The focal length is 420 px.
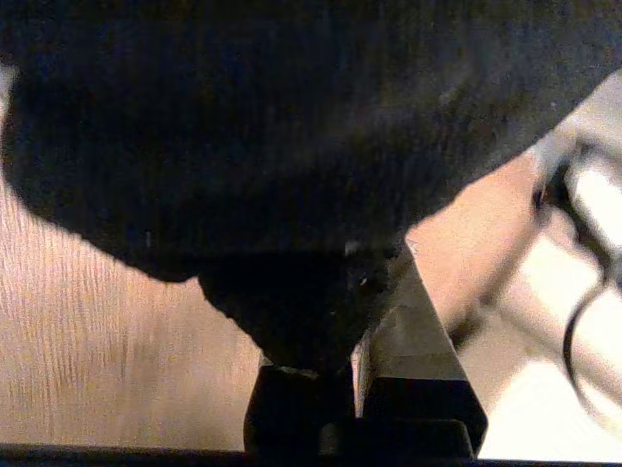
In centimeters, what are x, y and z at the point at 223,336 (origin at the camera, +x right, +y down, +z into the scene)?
(-10.8, 12.7, 51.7)

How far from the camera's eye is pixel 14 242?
0.260m

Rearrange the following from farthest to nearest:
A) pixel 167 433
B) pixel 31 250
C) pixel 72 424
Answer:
pixel 167 433
pixel 72 424
pixel 31 250

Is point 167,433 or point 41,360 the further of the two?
point 167,433

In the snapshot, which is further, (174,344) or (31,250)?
(174,344)

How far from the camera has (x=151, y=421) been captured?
49.1 centimetres

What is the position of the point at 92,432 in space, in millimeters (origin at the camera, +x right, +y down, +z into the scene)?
(-221, 202, 417)

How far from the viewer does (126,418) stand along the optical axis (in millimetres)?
447

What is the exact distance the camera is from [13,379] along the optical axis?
1.022 ft

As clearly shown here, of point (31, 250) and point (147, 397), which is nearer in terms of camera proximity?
point (31, 250)

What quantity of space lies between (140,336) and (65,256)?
134mm

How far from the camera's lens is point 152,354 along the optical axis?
1.396ft

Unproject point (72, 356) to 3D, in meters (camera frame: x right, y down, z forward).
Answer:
(-0.199, 0.103, 0.345)

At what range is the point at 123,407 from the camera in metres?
0.433

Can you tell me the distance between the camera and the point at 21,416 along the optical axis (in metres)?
0.335

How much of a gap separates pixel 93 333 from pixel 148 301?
0.173ft

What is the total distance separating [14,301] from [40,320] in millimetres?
29

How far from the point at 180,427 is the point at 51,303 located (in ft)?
1.060

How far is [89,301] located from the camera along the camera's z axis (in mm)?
330

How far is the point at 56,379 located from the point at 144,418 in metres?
0.160

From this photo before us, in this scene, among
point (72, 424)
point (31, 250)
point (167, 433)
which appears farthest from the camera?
point (167, 433)

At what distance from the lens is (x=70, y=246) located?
11.52 inches

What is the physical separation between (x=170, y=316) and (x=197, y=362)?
110mm
